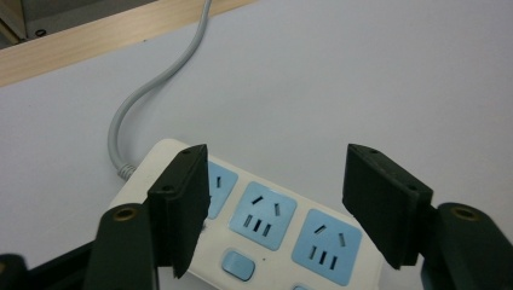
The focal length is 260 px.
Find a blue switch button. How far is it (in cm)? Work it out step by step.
Position in the image: (237, 264)
Edge pixels: (224, 257), (251, 273)
Span in pixels = √((251 − 224)² + (273 − 257)²) = 31 px
Real span ≈ 1.8 cm
Distance = focal length × real span / span in pixels = 260 × 1.8 / 31 = 15.1 cm
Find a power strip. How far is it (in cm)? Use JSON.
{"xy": [278, 243], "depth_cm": 15.5}
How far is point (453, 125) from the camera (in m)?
0.231
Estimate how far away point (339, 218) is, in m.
0.162
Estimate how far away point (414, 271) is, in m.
0.174
